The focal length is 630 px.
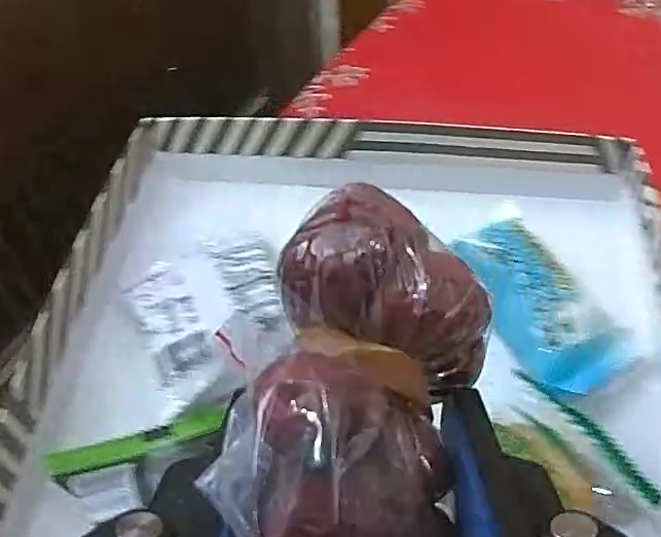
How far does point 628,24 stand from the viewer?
0.407m

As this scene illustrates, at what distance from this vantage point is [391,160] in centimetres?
27.2

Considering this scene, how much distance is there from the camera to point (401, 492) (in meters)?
0.087

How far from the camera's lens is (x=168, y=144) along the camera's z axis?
0.919 ft

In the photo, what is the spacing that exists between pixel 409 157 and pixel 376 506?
0.674 ft

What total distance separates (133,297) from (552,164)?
0.603 feet

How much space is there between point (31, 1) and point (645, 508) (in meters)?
0.462

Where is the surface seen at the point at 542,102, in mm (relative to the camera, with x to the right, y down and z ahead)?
(120, -94, 335)

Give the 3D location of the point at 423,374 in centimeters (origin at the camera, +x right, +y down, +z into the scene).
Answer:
(1.5, 1.8, 10.2)

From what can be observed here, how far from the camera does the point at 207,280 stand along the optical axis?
22.8 cm

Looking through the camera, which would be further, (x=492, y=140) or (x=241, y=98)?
(x=241, y=98)

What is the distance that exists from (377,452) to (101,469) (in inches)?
4.69

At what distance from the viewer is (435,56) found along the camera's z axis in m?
0.370

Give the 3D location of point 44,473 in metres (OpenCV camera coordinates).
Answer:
(-0.097, 0.070, 0.192)

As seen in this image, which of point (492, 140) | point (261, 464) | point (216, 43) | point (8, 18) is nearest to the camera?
point (261, 464)

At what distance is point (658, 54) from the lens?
37.7cm

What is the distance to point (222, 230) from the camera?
271 millimetres

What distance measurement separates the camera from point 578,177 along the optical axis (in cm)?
26.5

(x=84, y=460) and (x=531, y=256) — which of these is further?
(x=531, y=256)

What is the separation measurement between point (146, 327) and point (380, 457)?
14.8cm

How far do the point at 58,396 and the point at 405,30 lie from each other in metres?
0.313

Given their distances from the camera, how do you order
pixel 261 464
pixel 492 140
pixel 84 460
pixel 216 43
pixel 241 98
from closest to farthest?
pixel 261 464 → pixel 84 460 → pixel 492 140 → pixel 216 43 → pixel 241 98
